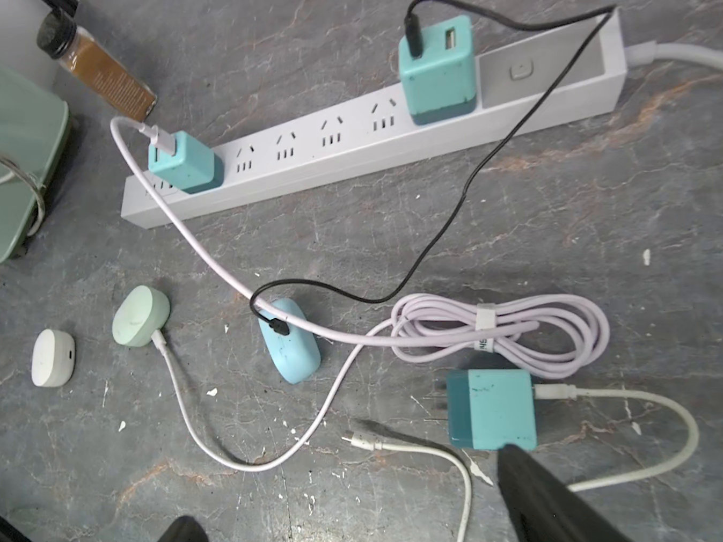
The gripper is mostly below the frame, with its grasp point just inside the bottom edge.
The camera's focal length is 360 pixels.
The separation between the fingertips and the white earbud case at pixel [52, 357] measures 43.8 cm.
Along the gripper's pointing direction, the loose teal charger at pixel [490, 410] lies ahead of the fingertips by 10.4 cm.
Relative to the gripper, the loose teal charger at pixel [490, 410] is on the right.
